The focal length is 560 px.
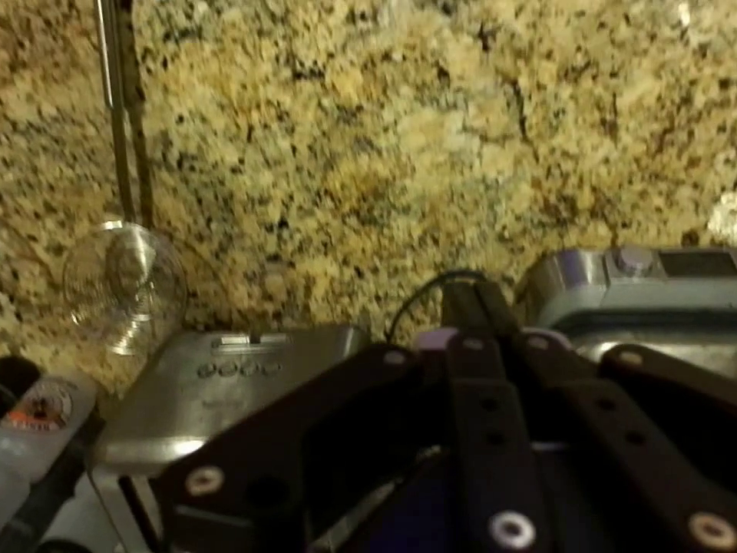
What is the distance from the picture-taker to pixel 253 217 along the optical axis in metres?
0.60

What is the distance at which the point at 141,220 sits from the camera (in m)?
0.62

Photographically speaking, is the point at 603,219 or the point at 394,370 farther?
the point at 603,219

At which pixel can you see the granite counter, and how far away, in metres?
(355, 138), 0.551 metres

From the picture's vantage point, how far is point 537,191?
0.56 metres

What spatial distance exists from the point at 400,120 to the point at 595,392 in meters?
0.47

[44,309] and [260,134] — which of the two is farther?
[44,309]

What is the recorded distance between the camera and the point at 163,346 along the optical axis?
0.66m

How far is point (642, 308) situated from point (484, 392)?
1.572 feet

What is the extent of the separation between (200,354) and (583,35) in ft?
1.63

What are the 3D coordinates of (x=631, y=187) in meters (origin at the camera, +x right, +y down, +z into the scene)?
(0.256, -0.087, 0.547)

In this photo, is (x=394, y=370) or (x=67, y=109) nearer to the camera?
(x=394, y=370)

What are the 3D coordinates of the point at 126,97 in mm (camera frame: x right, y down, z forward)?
(-236, -174, 552)

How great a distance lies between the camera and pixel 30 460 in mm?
643

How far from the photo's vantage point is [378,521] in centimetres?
8.1

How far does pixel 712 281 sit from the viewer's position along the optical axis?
520 millimetres

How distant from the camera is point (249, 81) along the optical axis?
1.749 feet

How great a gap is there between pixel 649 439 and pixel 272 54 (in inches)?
19.91
